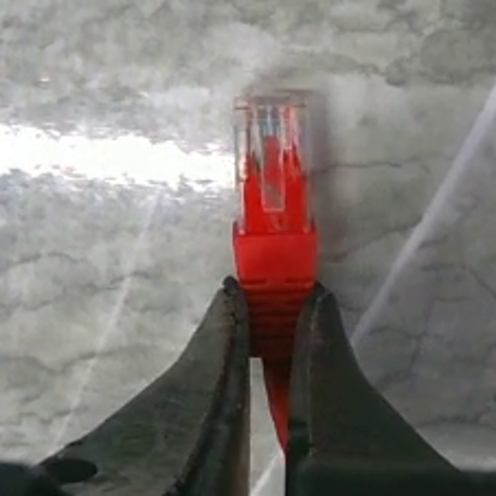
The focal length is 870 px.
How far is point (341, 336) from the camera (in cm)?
11.9
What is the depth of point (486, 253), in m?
0.144
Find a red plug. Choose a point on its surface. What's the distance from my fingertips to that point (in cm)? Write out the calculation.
Where the fingertips would meet: at (277, 313), depth ~ 14.9 cm
Red plug: at (275, 233), depth ~ 13.7 cm
Forward = object depth - fingertip depth = 13.7 - 14.9 = -1.2 cm
Right of the fingertips ~ 0.0 cm
Down from the fingertips ~ -1.4 cm
Straight-line distance = sqrt(forward**2 + right**2 + down**2) = sqrt((-1.2)**2 + 0.0**2 + (-1.4)**2) = 1.8 cm
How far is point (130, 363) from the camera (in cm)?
16.0
